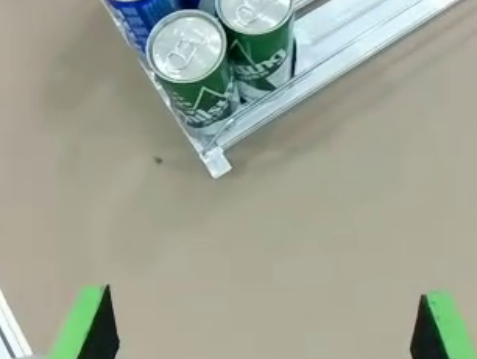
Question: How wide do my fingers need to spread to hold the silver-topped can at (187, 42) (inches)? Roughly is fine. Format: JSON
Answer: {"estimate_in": 2}

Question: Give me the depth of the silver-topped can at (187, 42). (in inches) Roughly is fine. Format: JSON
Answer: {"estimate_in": 14}

